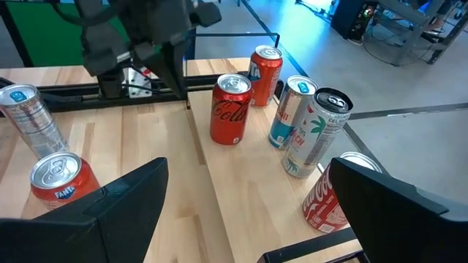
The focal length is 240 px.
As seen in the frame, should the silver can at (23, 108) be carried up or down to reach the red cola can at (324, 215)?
Down
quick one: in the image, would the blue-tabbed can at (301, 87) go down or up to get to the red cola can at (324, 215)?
Down
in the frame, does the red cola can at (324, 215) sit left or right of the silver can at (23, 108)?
Right
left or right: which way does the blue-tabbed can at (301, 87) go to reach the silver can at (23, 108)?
Left
